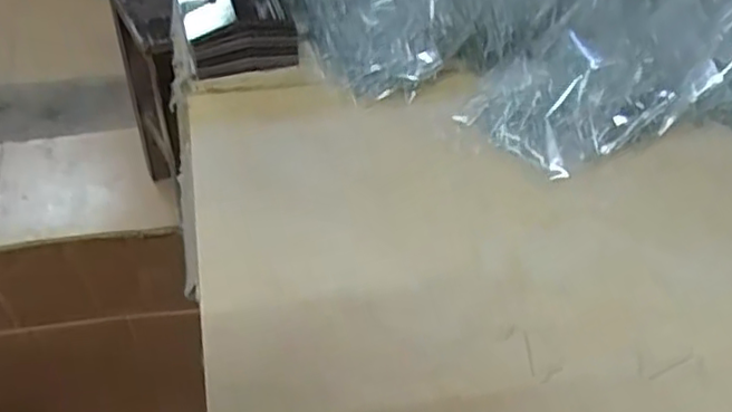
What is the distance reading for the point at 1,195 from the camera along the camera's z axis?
1.47 metres

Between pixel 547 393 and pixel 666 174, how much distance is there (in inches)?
7.59

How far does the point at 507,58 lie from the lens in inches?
21.10

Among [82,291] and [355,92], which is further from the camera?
[82,291]

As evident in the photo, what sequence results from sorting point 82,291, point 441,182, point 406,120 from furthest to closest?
point 82,291 → point 406,120 → point 441,182

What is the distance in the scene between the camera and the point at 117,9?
3.528ft

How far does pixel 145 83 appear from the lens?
1210 millimetres

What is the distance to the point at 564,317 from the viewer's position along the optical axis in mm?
405

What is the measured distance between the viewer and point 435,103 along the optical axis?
0.54 m

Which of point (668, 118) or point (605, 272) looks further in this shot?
point (668, 118)

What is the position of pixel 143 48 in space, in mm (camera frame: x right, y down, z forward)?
(-336, -238, 1088)

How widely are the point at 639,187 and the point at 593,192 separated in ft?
0.10

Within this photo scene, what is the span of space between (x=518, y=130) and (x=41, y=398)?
746 millimetres

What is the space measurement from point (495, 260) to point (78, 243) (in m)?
0.51

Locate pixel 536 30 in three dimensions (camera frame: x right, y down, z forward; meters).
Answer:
(0.119, -0.123, 0.533)

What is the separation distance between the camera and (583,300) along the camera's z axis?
413 mm

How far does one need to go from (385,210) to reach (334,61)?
159 mm

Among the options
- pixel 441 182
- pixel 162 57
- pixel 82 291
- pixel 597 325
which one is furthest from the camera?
pixel 162 57

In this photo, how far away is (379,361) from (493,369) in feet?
0.19

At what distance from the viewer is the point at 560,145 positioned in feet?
1.61

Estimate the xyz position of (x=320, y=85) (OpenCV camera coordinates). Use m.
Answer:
(-0.034, -0.089, 0.542)

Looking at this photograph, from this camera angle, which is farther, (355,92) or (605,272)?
(355,92)

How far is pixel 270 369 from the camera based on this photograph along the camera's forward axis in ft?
1.22
